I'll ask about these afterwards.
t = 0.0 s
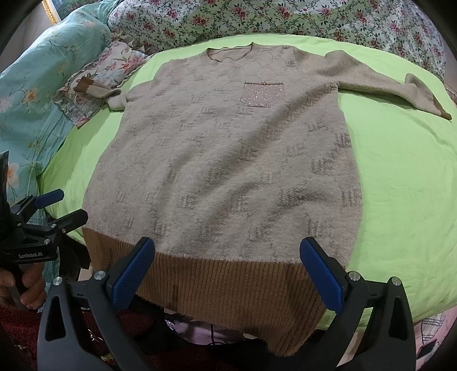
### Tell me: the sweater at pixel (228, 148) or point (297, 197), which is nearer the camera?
point (297, 197)

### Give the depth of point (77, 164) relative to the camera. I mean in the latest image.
0.351 metres

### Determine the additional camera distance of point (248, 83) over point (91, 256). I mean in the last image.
0.099 metres

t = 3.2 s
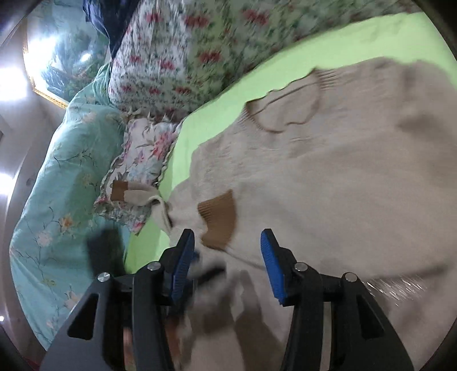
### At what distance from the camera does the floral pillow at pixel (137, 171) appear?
0.529 metres

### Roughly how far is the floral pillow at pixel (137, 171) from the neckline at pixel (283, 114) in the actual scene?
0.487 metres

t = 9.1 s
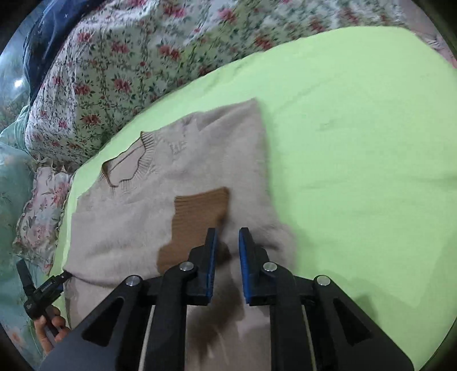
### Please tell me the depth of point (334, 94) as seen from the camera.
0.156 metres

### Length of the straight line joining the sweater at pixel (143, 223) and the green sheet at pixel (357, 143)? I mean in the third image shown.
0.245 metres

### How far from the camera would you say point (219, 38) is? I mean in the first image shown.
0.448 metres

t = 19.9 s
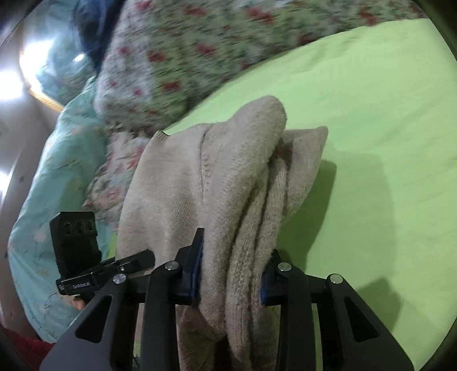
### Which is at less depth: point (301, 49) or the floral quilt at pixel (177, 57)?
point (301, 49)

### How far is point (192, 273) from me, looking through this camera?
0.076 metres

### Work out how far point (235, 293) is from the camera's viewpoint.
0.073 metres

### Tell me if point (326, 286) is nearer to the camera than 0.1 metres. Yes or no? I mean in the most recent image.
yes

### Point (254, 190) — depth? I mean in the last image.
0.090 metres

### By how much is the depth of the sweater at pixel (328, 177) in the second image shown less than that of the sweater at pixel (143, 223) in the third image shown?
0.050 metres

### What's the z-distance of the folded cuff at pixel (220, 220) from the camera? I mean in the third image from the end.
0.238 metres

